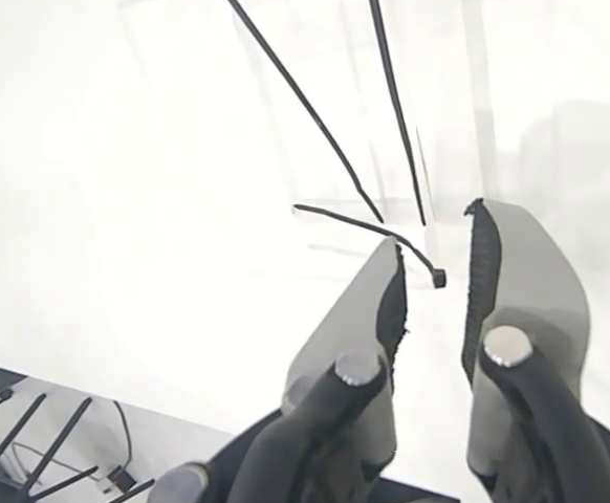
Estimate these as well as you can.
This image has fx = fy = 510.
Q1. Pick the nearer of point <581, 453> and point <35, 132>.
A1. point <581, 453>

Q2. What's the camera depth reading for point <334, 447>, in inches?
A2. roughly 2.9 inches

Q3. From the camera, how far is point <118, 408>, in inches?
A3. roughly 93.6 inches

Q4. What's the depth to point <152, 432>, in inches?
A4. roughly 93.3 inches

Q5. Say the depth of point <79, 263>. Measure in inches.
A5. roughly 14.0 inches

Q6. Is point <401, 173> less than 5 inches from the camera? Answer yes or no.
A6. no

